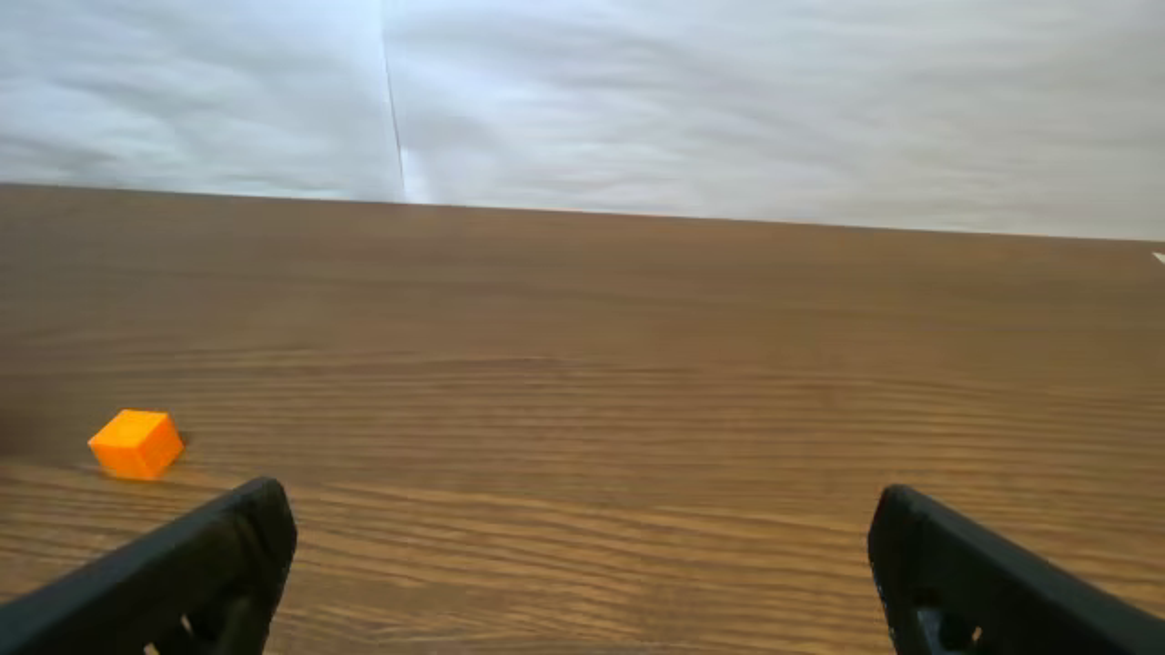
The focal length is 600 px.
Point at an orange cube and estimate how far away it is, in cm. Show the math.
Position in the image: (135, 444)
Endpoints: (112, 418), (163, 468)
Apparent size = sqrt((163 - 112)^2 + (468 - 418)^2) = 71 px
Real size ≈ 3.9 cm
Depth = focal length * real size / apparent size = 600 * 3.9 / 71 = 33.0 cm
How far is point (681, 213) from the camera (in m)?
0.627
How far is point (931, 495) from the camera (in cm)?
32.3
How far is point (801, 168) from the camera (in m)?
0.589
